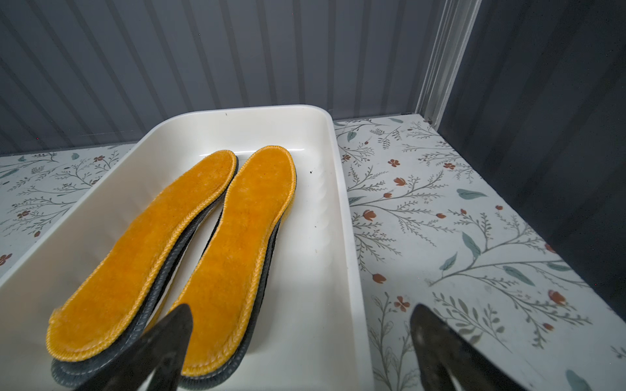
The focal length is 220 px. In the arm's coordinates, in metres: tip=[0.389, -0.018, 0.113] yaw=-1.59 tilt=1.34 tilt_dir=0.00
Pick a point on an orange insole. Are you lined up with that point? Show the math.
Orange insole: pixel (88, 323)
Spot straight below the gripper: (311, 379)
Offset right in the picture ≈ -0.161 m
Offset up in the picture ≈ 0.022 m
Picture right, in the arm's axes = (cos(yaw), sin(yaw)) = (cos(-1.59), sin(-1.59)) = (-0.019, -1.000)
Picture up, in the arm's axes = (-sin(yaw), cos(yaw)) = (1.000, -0.019)
Move = offset right × picture right + offset up × picture up = -0.161 × (-0.019, -1.000) + 0.022 × (1.000, -0.019) = (0.025, 0.161) m
New position = tip + move = (0.389, -0.018) + (0.025, 0.161) = (0.414, 0.143) m
Distance to move = √(0.025² + 0.161²) = 0.163 m
Lined up (within 0.02 m)? 0.163 ≥ 0.02, so no
